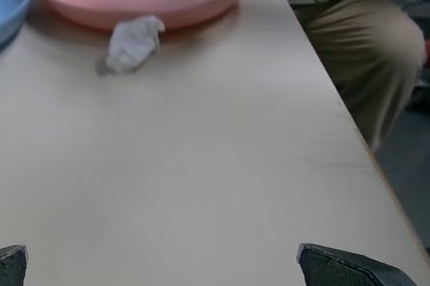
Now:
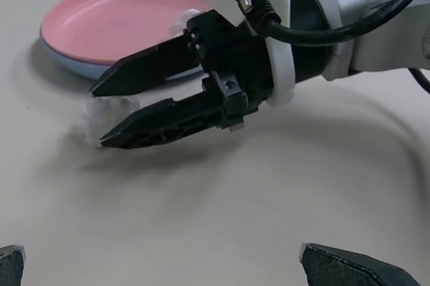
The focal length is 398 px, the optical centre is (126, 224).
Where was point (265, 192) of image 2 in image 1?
[62, 162]
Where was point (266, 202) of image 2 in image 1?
[64, 172]
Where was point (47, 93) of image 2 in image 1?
out of view
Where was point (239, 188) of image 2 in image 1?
[34, 165]
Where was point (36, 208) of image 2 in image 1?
out of view
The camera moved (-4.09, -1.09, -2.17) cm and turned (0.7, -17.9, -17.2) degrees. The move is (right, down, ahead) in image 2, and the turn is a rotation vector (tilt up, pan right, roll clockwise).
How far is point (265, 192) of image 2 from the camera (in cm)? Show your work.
In image 1: (62, 162)
Lens distortion: small
With the camera's turn undone = (62, 162) rotated by (-0.7, 17.9, 17.2) degrees = (206, 169)
Disparity in x = 206 - 265 = -59 px
Pixels from centre = 206 - 126 = 80 px
Depth = (focal length * move right - pixels from centre * move ahead) / disparity = (398 * (-4.09) - 80 * (-2.17)) / (-59) = (-1627.82 - (-173.6)) / (-59) = -1454.22 / (-59) = 24.6 cm
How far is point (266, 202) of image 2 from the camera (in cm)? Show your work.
In image 1: (64, 172)
Lens distortion: small
With the camera's turn undone = (64, 172) rotated by (-0.7, 17.9, 17.2) degrees = (205, 179)
Disparity in x = 205 - 266 = -61 px
Pixels from centre = 205 - 126 = 79 px
Depth = (focal length * move right - pixels from centre * move ahead) / disparity = (398 * (-4.09) - 79 * (-2.17)) / (-61) = (-1627.82 - (-171.43)) / (-61) = -1456.39 / (-61) = 23.9 cm
